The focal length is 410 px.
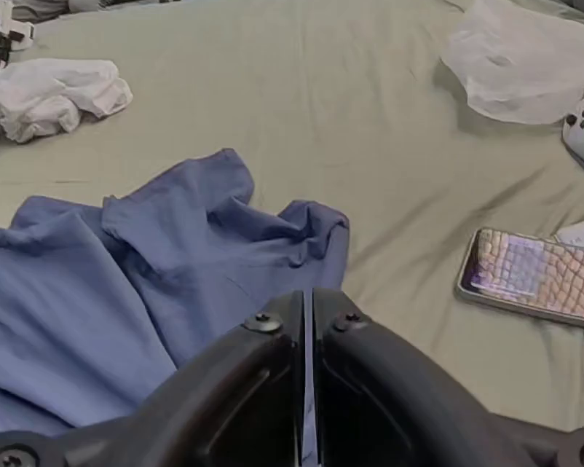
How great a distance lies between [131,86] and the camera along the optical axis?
0.60 metres

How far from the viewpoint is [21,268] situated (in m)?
0.35

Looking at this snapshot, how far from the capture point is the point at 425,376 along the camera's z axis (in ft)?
0.24

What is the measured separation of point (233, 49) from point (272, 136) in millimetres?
292

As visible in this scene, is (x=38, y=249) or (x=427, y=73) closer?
(x=38, y=249)

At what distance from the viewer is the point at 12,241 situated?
35.8 centimetres

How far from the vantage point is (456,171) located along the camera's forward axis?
0.40m

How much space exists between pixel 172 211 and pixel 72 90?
1.005 feet

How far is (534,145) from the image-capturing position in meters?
0.41

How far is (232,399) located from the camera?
0.07 m

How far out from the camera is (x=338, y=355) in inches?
3.33

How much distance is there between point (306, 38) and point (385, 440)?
0.70 metres

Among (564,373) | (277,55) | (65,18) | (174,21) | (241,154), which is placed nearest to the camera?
(564,373)

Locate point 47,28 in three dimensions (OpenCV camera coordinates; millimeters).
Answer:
(-722, -537, 957)

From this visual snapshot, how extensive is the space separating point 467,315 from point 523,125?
0.894 ft

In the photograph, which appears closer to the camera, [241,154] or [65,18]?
[241,154]

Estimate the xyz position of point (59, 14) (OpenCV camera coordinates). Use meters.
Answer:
(-0.916, -0.769, 1.266)

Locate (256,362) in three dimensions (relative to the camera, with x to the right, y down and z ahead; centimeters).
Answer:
(-0.7, 2.6, 8.2)

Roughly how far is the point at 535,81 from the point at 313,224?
1.098 feet

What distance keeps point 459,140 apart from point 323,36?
0.37 metres

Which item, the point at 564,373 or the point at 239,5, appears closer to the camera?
the point at 564,373

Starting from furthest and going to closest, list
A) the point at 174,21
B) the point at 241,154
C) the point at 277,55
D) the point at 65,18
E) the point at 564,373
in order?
the point at 65,18
the point at 174,21
the point at 277,55
the point at 241,154
the point at 564,373

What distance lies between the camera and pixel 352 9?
756mm
